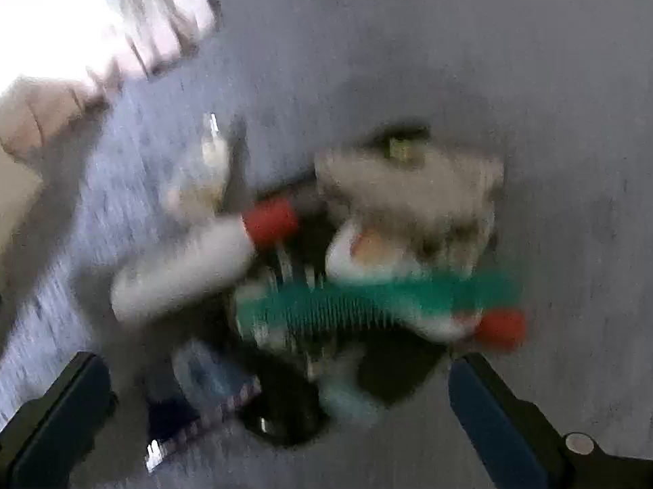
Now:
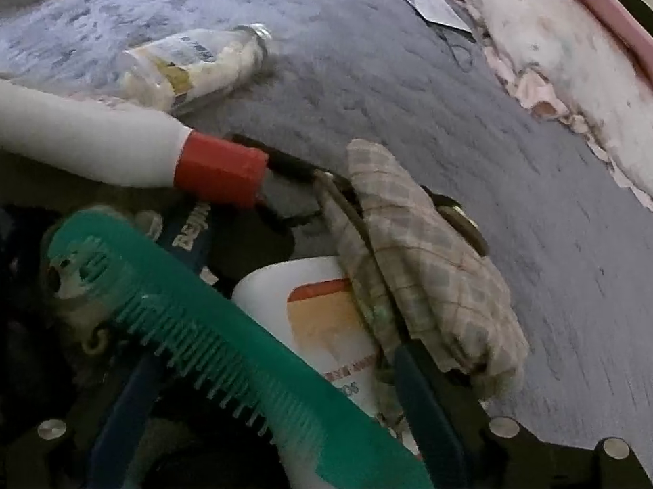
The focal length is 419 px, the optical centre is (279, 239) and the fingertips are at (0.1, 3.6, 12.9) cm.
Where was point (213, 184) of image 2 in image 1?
[276, 236]
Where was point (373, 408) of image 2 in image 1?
[428, 271]
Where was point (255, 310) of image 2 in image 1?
[342, 273]
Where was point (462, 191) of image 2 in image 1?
[400, 97]
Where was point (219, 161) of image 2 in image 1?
[269, 223]
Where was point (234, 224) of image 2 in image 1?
[298, 244]
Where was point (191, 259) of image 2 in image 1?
[296, 276]
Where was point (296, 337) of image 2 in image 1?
[369, 269]
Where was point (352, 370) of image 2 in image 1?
[403, 262]
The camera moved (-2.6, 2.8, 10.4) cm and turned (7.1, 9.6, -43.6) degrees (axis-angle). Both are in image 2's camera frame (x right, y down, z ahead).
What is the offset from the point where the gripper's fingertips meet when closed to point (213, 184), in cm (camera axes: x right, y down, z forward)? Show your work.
Match in image 1: (276, 236)
Lens distortion: small
With the camera's turn undone = (276, 236) rotated by (-7.1, -9.6, 43.6) degrees = (195, 256)
Shift in y = 256 - 184 = 72 px
Pixels from centre = 256 - 239 = 17 px
Depth = (focal length * move down - pixels from centre * move ahead) / shift = (419 * 2.8 - 17 * 10.4) / 72 = (1173.2 - 176.8) / 72 = 996.4 / 72 = 13.8 cm
Right of the camera = (x - centre x) * depth / focal length = (213 - 279) * 13.8 / 419 = -2.2 cm
Down from the camera = (y - centre y) * depth / focal length = (184 - 239) * 13.8 / 419 = -1.8 cm
From the fingertips = (right, down, depth) - fingertips = (-2.2, -1.8, 13.8) - (0.1, 3.6, 12.9) = (-2.3, -5.4, 0.9) cm
Is that point where the fingertips would close? no
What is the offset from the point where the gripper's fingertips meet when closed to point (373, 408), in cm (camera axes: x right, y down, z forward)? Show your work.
Match in image 1: (428, 271)
Lens distortion: noticeable, but triangulation still works here
With the camera's turn undone = (428, 271) rotated by (-7.1, -9.6, 43.6) degrees = (282, 386)
Shift in x = 282 - 373 = -91 px
Pixels from centre = 282 - 279 = 3 px
Depth = (focal length * move right - pixels from centre * move ahead) / shift = (419 * (-2.6) - 3 * 10.4) / (-91) = (-1089.4 - 31.2) / (-91) = -1120.6 / (-91) = 12.3 cm
Right of the camera: about 3.0 cm
Down from the camera: about 5.4 cm
From the fingertips = (right, down, depth) - fingertips = (3.0, 5.4, 12.3) - (0.1, 3.6, 12.9) = (2.9, 1.8, -0.6) cm
Is that point where the fingertips would close? maybe
